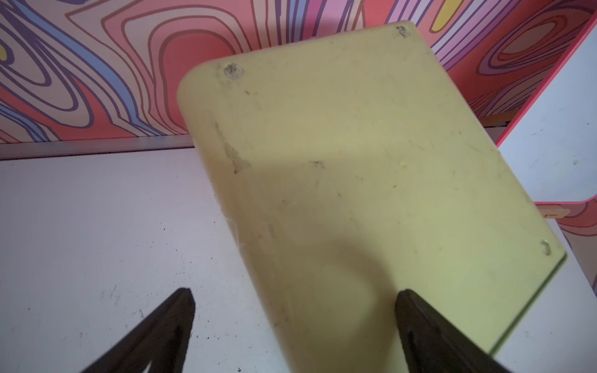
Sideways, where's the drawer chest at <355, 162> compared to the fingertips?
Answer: Right by 0.030 m.
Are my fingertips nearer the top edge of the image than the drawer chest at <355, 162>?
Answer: No.
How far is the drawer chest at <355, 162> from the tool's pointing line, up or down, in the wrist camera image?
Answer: Up by 0.047 m.
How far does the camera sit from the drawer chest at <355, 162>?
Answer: 0.113 m.
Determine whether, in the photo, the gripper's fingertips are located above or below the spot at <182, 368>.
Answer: Above.
